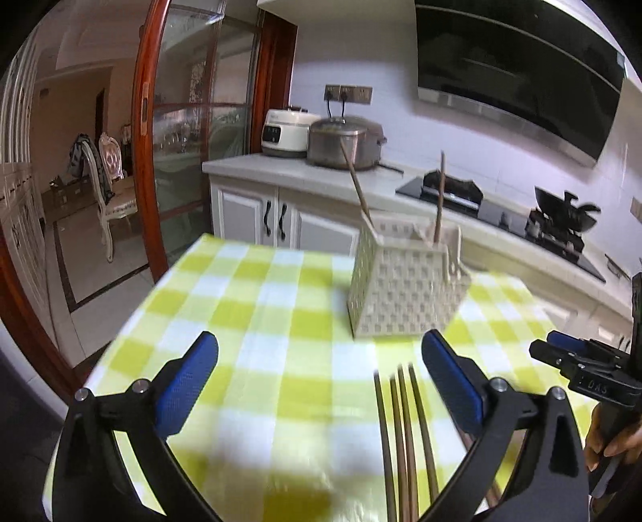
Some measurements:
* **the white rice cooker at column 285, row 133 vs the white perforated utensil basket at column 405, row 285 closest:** white perforated utensil basket
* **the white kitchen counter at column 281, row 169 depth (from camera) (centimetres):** 81
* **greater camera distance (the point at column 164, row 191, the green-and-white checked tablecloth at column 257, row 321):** point at column 164, row 191
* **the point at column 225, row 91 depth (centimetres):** 97
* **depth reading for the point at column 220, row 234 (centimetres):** 105
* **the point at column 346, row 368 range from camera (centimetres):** 28
